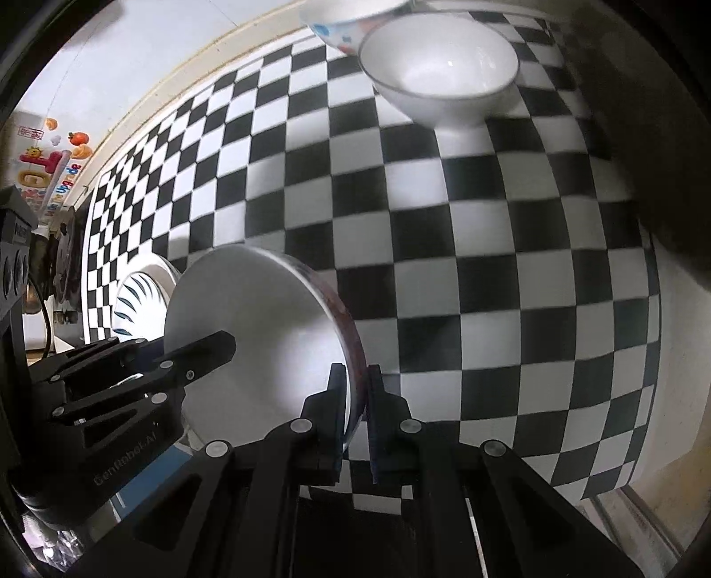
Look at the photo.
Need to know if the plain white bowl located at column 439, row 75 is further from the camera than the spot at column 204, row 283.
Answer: Yes
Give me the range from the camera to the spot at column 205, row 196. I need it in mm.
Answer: 253 mm
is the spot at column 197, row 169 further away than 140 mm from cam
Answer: Yes
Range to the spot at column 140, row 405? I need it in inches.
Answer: 2.9 in
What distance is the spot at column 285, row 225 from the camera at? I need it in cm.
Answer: 22.2 cm
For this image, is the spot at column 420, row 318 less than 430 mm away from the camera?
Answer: Yes
